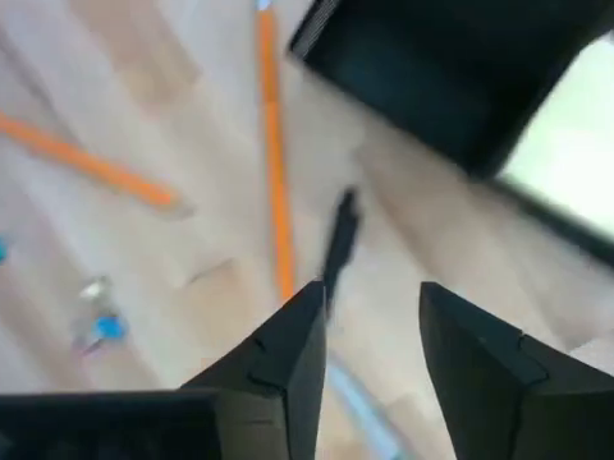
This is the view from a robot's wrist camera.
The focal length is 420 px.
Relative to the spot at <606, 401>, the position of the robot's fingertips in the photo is higher.
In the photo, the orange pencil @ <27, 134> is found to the left of the gripper.
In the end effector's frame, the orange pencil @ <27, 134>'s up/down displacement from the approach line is 2.3cm up.
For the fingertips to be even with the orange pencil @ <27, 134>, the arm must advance 15.8cm.
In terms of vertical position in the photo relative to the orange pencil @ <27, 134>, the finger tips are further down.
